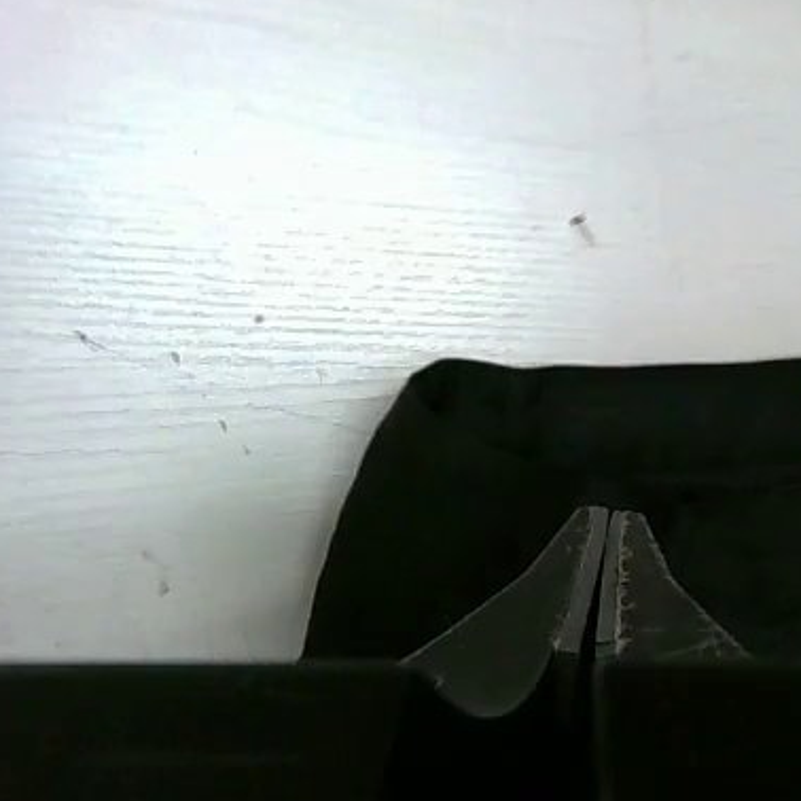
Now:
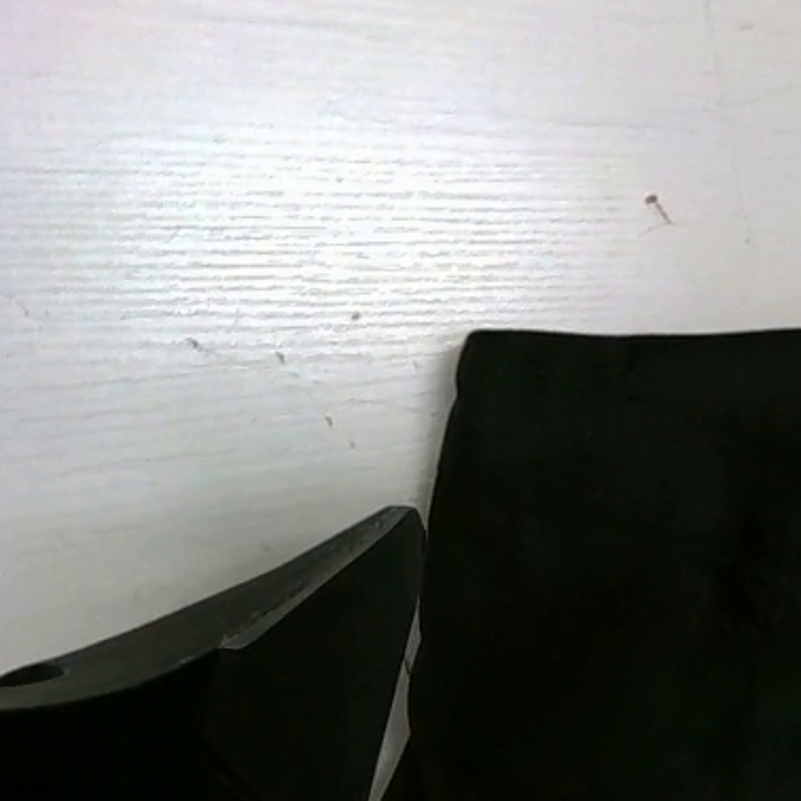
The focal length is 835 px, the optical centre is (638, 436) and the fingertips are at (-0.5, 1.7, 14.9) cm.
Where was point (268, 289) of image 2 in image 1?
[166, 285]
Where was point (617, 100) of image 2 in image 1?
[548, 120]
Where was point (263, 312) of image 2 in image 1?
[159, 309]
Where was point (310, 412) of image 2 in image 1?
[203, 414]
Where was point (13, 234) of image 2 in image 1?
out of view
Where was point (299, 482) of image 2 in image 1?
[187, 487]
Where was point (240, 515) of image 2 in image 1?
[119, 519]
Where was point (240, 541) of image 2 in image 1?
[117, 546]
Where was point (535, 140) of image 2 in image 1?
[460, 154]
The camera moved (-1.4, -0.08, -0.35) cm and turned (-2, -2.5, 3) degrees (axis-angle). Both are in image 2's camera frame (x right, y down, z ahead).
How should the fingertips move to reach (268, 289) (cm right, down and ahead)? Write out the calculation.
Same point in image 1: (166, 285)
Lens distortion: small
With the camera's turn undone = (166, 285) rotated by (2, 2.5, -3) degrees = (202, 282)
Parallax in x = 202 − 268 = -66 px
Pixels from centre = 202 − 638 = -436 px
Depth = (focal length × move right − pixels from centre × move ahead) / parallax = (835 × (-1.4) − (-436) × (-0.35)) / (-66) = (-1169 − 152.6) / (-66) = -1321.6 / (-66) = 20.0 cm
Right of the camera = (x − centre x) × depth / focal length = (268 − 638) × 20.0 / 835 = -8.9 cm
Down from the camera = (y − centre y) × depth / focal length = (289 − 436) × 20.0 / 835 = -3.5 cm
Offset = (right, down, depth) − fingertips = (-8.9, -3.5, 20.0) − (-0.5, 1.7, 14.9) = (-8.4, -5.2, 5.1) cm
If I closed now, would that point be between the fingertips? no
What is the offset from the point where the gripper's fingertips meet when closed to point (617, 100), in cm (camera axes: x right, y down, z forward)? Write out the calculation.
Same point in image 1: (548, 120)
Lens distortion: small
With the camera's turn undone = (548, 120) rotated by (2, 2.5, -3) degrees = (566, 92)
Parallax in x = 566 − 617 = -51 px
Pixels from centre = 566 − 638 = -72 px
Depth = (focal length × move right − pixels from centre × move ahead) / parallax = (835 × (-1.4) − (-72) × (-0.35)) / (-51) = (-1169 − 25.2) / (-51) = -1194.2 / (-51) = 23.4 cm
Right of the camera = (x − centre x) × depth / focal length = (617 − 638) × 23.4 / 835 = -0.6 cm
Down from the camera = (y − centre y) × depth / focal length = (100 − 436) × 23.4 / 835 = -9.4 cm
Offset = (right, down, depth) − fingertips = (-0.6, -9.4, 23.4) − (-0.5, 1.7, 14.9) = (-0.1, -11.1, 8.5) cm
If I closed now, would that point be between the fingertips? no
